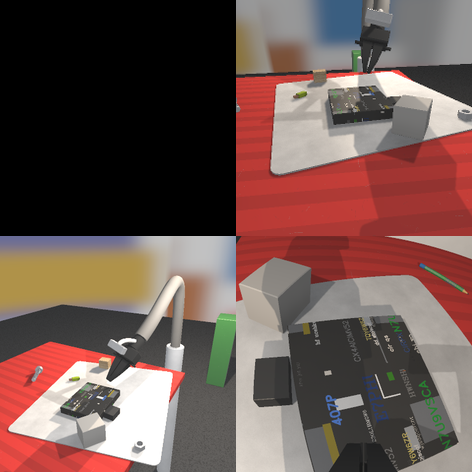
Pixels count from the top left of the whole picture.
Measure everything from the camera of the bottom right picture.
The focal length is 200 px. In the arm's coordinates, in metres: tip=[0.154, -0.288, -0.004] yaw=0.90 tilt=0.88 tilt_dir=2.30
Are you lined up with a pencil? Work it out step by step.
Pencil: at (443, 278)
Where the gripper would land if it went straight down: (351, 454)
Offset right in the picture ≈ 0.178 m
Offset up in the picture ≈ 0.337 m
Picture right, in the arm's axes = (cos(yaw), sin(yaw)) = (cos(0.90), sin(0.90)) = (0.622, 0.783)
Picture up, in the arm's axes = (-sin(yaw), cos(yaw)) = (-0.783, 0.622)
Move = offset right × picture right + offset up × picture up = 0.178 × (0.622, 0.783) + 0.337 × (-0.783, 0.622) = (-0.153, 0.349) m
Goal = tip + move = (0.154, -0.288) + (-0.153, 0.349) = (0.001, 0.061) m
Length of the move = √((-0.153)² + 0.349²) = 0.381 m
Lined up (within 0.02 m)? 0.381 ≥ 0.02, so no
